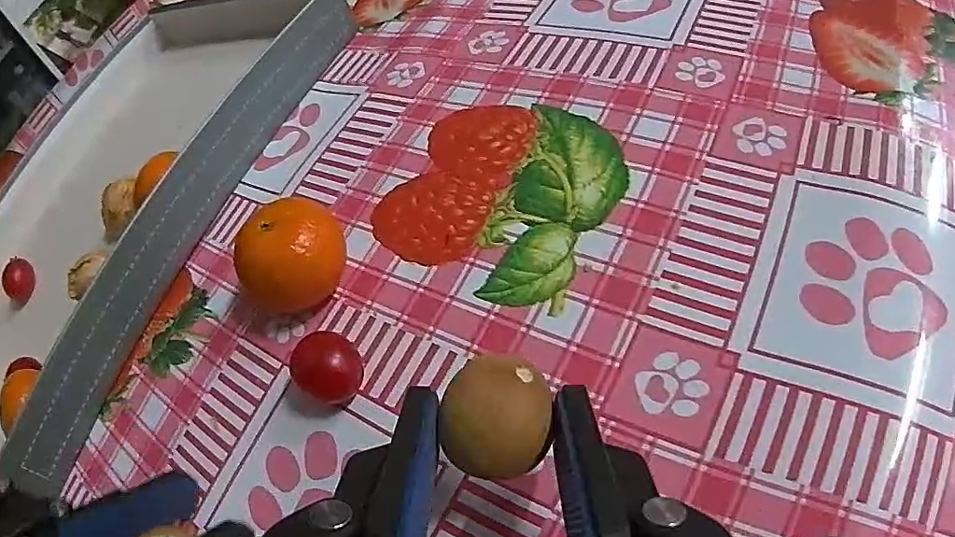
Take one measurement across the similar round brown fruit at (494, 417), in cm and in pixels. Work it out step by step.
Physical size ≈ 2.7 cm
Edge pixels: (491, 480), (499, 354)
Apparent size = sqrt((499 - 491)^2 + (480 - 354)^2) = 126 px
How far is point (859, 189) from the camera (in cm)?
15.7
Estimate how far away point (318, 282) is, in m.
0.181
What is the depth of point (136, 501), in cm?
14.4
